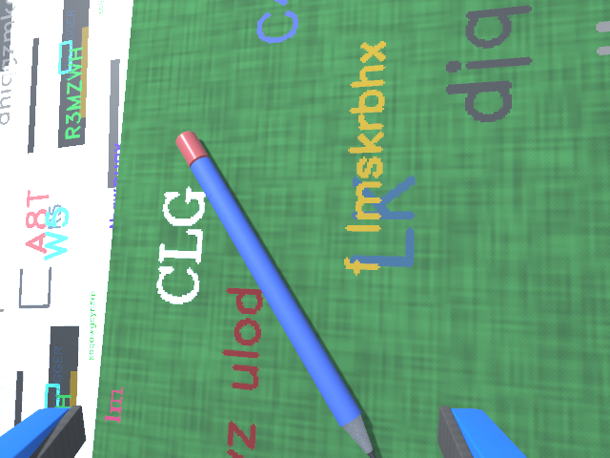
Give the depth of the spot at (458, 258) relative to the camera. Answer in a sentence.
As far as I can tell, the spot at (458, 258) is 174 mm from the camera.
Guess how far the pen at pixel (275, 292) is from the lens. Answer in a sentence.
From where the picture was taken, the pen at pixel (275, 292) is about 182 mm away.
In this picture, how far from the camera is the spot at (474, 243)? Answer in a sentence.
The distance between the camera and the spot at (474, 243) comes out to 173 mm.
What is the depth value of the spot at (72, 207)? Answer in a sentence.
From the viewpoint of this photo, the spot at (72, 207) is 225 mm away.
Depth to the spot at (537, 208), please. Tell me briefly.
The depth of the spot at (537, 208) is 169 mm.
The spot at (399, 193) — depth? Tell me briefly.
The depth of the spot at (399, 193) is 183 mm.
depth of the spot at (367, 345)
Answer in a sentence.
The camera sees the spot at (367, 345) at a depth of 179 mm.
